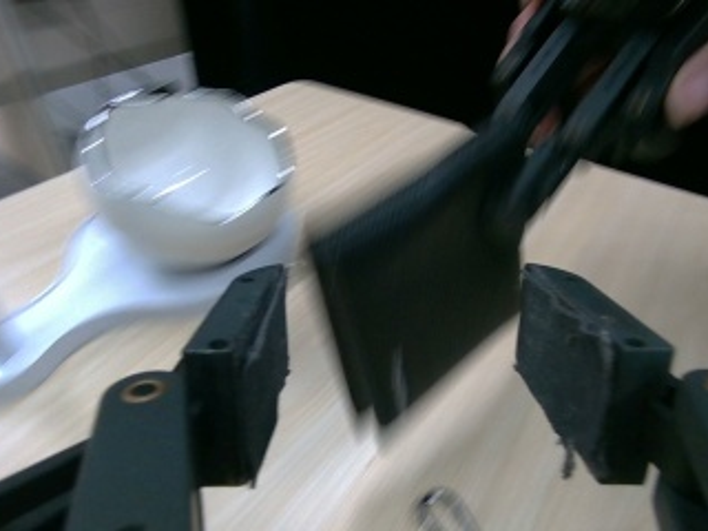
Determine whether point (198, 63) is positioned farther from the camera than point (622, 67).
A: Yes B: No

A: Yes

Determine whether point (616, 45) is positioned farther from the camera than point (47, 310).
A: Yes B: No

B: No

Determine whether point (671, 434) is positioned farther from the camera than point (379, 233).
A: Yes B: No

B: No

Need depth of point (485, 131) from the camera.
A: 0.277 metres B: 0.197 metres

B: 0.197 metres

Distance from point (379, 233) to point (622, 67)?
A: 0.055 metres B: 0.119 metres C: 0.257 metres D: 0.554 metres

B: 0.119 metres

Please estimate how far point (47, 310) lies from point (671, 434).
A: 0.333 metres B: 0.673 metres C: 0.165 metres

A: 0.333 metres

